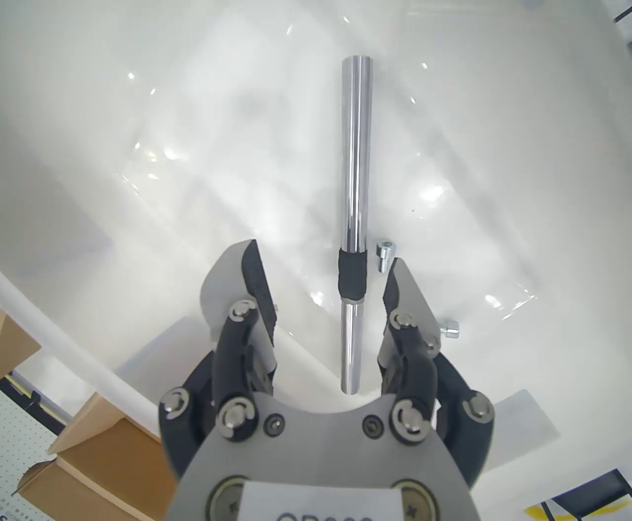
Q1. is the spot at x=527, y=115 nearer to camera compared to the spot at x=183, y=120
Answer yes or no.
A1. Yes

Q2. In this picture, how far from the camera is the metal rod at x=356, y=163, in centimetres? Reply in plain English.
A2. The metal rod at x=356, y=163 appears at a camera distance of 12.7 centimetres.

Q3. Compute the depth difference, the spot at x=546, y=332 minus the spot at x=447, y=192. (Unit: centimetres) Reply in plain English.
A3. The additional distance from the camera to the spot at x=546, y=332, beyond the spot at x=447, y=192, is 2.3 centimetres.

Q4. Is distance camera to the spot at x=433, y=264 smaller than 8.5 centimetres? Answer yes or no.
A4. No

Q5. Distance between the spot at x=546, y=332 and the spot at x=433, y=264 please
(Unit: centimetres) Reply in plain English.
A5. Between the spot at x=546, y=332 and the spot at x=433, y=264, the distance is 10.0 centimetres.

Q6. How far away from the viewer does the spot at x=283, y=46 sit, in centimetres? Reply in plain English.
A6. The spot at x=283, y=46 is at a depth of 11.6 centimetres.

